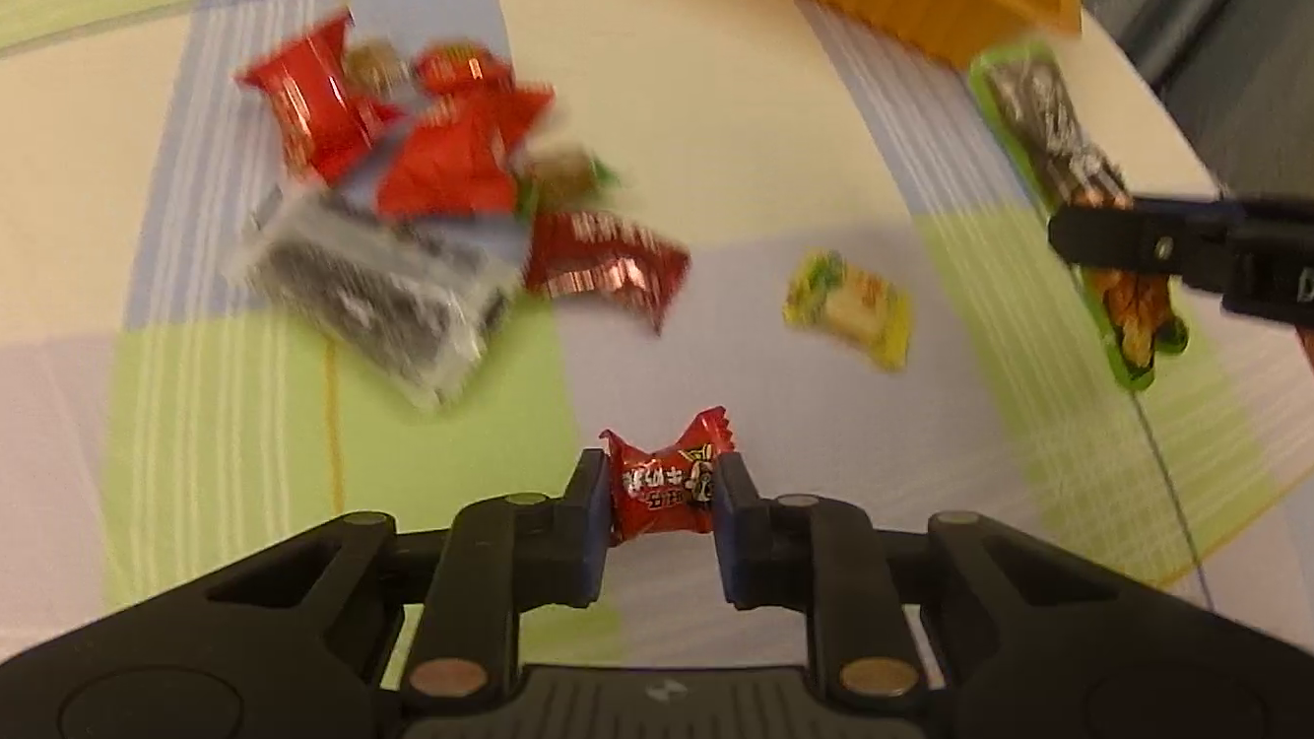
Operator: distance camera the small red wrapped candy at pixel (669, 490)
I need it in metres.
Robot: It's about 0.149 m away.
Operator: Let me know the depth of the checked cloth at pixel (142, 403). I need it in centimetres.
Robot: Around 18.7 cm.
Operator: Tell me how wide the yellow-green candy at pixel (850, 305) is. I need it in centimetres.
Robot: I'd put it at 2.6 cm.
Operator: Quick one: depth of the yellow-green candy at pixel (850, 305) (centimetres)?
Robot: Estimated at 24.2 cm.
